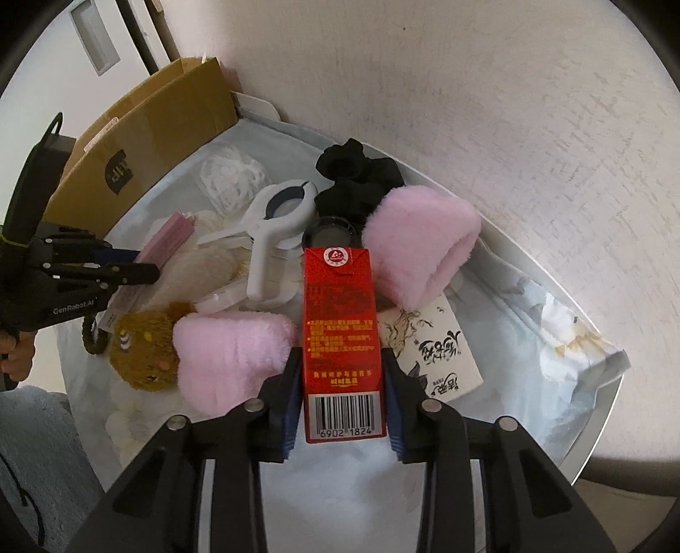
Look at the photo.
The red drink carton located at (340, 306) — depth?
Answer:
~4.1 inches
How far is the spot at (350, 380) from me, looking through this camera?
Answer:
~3.6 inches
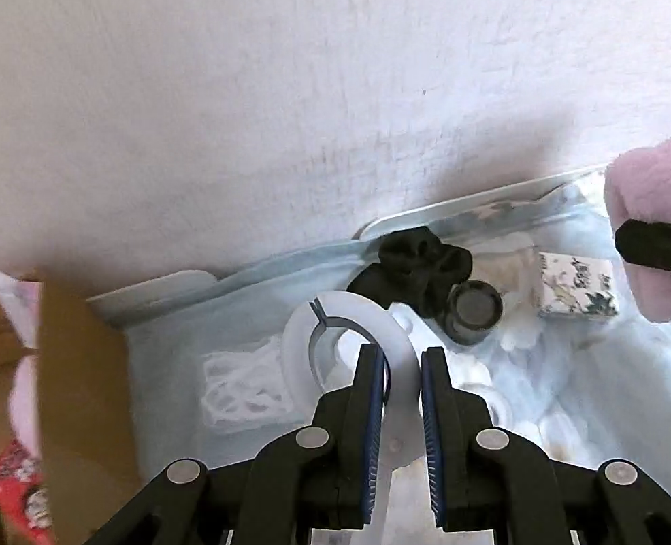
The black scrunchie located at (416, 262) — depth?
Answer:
~10.3 inches
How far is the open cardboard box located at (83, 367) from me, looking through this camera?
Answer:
~8.5 inches
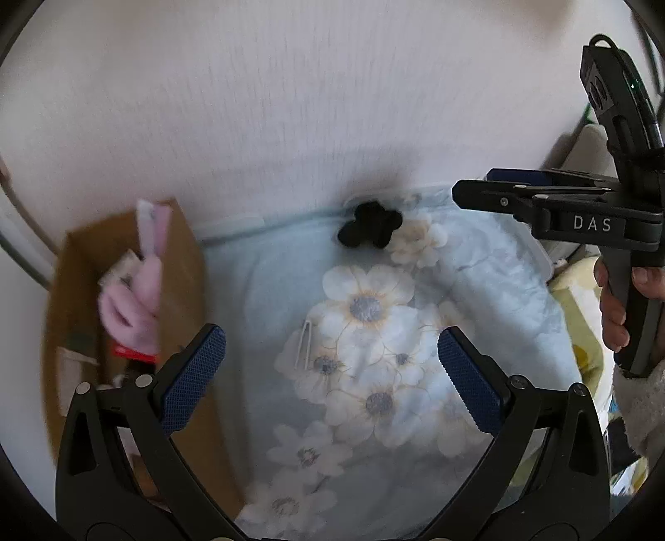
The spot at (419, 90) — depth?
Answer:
~10.0 inches
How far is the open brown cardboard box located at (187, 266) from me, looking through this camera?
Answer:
~9.2 inches
